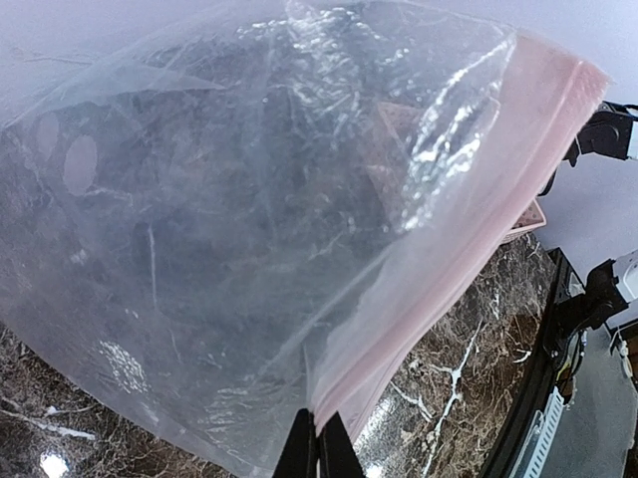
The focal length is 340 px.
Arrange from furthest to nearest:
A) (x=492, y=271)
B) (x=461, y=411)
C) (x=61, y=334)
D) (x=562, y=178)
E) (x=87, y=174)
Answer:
(x=562, y=178)
(x=492, y=271)
(x=461, y=411)
(x=87, y=174)
(x=61, y=334)

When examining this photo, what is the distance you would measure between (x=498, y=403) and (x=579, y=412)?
0.858 ft

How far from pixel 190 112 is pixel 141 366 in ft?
0.780

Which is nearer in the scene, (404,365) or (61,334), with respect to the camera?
(61,334)

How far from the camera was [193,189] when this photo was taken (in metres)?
0.290

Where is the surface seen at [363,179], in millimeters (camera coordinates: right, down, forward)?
(50, -58, 320)

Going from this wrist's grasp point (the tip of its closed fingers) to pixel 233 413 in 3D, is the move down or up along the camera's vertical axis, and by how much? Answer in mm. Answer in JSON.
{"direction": "down", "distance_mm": 77}

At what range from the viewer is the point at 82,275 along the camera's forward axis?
0.757 ft

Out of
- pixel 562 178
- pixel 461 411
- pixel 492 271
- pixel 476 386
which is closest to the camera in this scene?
pixel 461 411

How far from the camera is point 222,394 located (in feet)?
0.775

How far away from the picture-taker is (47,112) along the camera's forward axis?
0.256 metres

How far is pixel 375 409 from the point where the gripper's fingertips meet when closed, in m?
0.247

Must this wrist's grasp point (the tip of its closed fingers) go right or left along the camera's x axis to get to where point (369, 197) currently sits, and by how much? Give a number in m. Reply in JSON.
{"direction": "right", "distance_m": 0.053}

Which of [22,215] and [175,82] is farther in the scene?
[175,82]

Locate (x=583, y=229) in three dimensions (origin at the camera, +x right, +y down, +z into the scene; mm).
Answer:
(596, -24, 581)

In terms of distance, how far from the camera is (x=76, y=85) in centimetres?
27.7

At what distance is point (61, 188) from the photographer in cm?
24.5

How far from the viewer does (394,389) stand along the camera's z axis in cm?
32.2

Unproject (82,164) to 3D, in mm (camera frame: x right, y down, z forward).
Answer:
(-209, -70, 261)

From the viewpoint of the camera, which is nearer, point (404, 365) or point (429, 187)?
point (429, 187)

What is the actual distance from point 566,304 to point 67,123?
2.480 feet

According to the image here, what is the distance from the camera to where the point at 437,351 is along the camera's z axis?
1.202ft

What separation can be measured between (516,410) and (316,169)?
413 mm

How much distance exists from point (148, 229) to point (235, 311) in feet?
0.332

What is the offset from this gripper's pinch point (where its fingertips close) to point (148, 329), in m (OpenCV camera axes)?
(-0.128, 0.014, 0.146)

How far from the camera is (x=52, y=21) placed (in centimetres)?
26.8

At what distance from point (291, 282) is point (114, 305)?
0.482 feet
